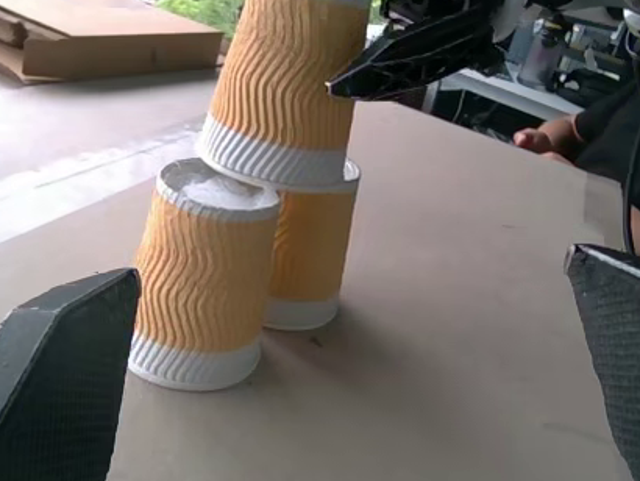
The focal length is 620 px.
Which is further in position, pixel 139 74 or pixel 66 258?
pixel 139 74

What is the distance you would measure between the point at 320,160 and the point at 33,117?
12.28 inches

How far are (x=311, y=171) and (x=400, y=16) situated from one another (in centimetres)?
9.8

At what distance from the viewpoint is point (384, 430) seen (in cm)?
27.8

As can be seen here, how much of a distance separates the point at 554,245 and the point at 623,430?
48.7 centimetres

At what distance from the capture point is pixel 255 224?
0.838 feet

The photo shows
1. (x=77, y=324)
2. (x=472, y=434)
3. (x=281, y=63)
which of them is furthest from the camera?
(x=472, y=434)

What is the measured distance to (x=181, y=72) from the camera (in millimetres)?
697

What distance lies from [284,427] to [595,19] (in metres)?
0.276

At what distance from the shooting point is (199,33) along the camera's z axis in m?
0.692

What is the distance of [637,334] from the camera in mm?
78

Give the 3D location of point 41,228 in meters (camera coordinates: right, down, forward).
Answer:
(-0.159, -0.007, 0.347)

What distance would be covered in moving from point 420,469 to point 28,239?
237mm

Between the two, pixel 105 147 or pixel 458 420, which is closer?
pixel 458 420

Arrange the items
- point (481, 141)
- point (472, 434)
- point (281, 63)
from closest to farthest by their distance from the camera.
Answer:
point (281, 63)
point (472, 434)
point (481, 141)

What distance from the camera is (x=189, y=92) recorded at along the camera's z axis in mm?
645

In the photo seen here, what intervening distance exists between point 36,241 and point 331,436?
195 mm

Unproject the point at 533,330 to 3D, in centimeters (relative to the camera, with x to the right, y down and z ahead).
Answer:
(13.6, 5.7, 39.7)

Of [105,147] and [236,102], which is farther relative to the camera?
[105,147]

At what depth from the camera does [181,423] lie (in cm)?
24.6

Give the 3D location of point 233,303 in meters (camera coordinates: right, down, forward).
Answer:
(-0.037, 0.027, 0.265)

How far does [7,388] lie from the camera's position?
0.061m

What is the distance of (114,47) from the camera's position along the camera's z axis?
1.937ft
